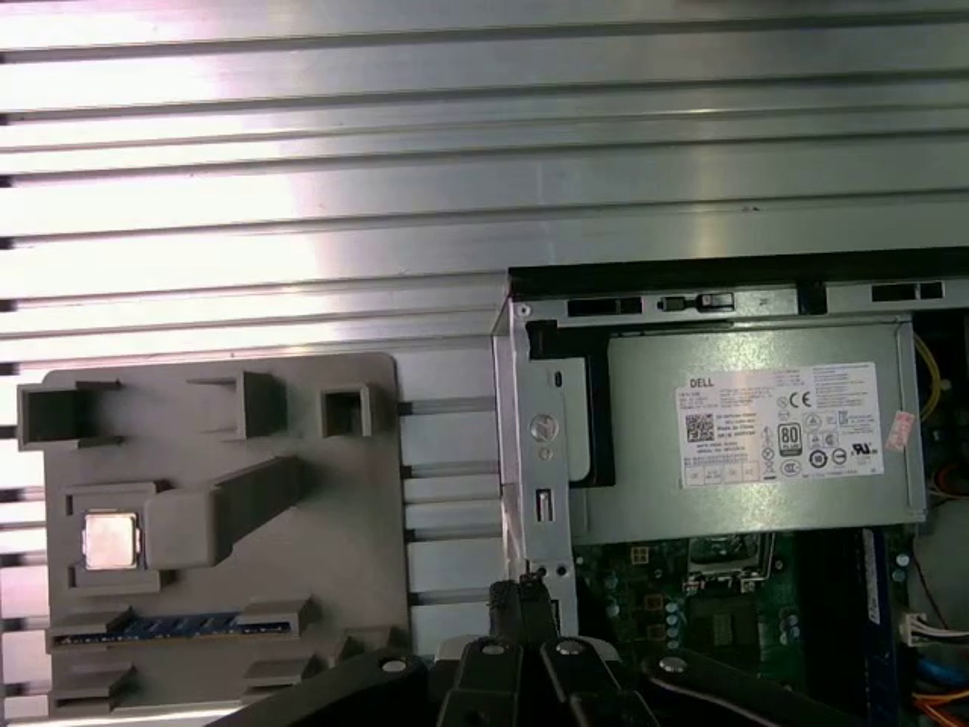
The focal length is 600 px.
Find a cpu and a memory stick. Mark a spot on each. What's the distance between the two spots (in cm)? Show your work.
Cpu: at (111, 538), depth ~ 35.3 cm
Memory stick: at (188, 624), depth ~ 35.1 cm
Difference in the image plane ~ 6.9 cm
Depth difference = 35.3 - 35.1 = 0.2 cm
Distance = sqrt(difference in the image plane**2 + depth difference**2) = sqrt(6.9**2 + 0.2**2) = 6.9 cm
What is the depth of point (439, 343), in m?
0.38
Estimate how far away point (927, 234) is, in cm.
39.1
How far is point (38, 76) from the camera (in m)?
0.38
